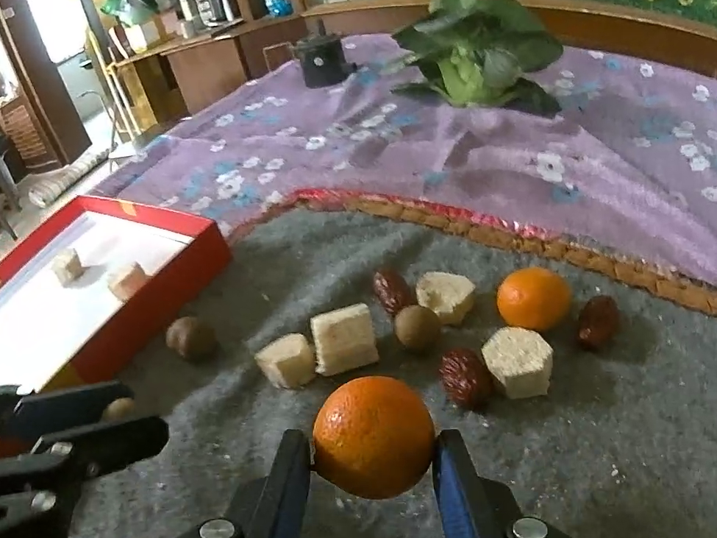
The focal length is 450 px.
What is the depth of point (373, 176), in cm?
31.9
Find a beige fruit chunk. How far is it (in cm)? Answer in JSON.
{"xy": [515, 356], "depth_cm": 18.1}
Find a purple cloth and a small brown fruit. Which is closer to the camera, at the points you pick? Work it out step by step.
Purple cloth: at (635, 170), depth ≈ 26.1 cm
Small brown fruit: at (418, 326), depth ≈ 19.8 cm
Compare the depths: 19.8 < 26.1
Answer: small brown fruit
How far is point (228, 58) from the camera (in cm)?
137.3
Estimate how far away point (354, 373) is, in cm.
21.0
